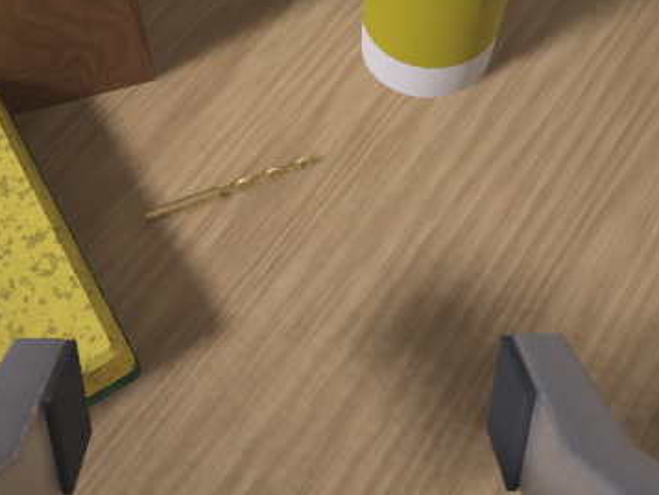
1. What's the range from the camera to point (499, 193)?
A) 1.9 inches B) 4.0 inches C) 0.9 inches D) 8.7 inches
D)
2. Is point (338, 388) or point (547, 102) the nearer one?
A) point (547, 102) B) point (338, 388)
B)
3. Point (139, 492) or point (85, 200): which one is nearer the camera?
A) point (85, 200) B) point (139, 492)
B)
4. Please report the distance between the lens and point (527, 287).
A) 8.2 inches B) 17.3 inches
A)
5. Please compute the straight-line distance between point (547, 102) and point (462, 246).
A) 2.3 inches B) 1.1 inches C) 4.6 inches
A)
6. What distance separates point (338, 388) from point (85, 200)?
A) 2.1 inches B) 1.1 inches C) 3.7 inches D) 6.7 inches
C)
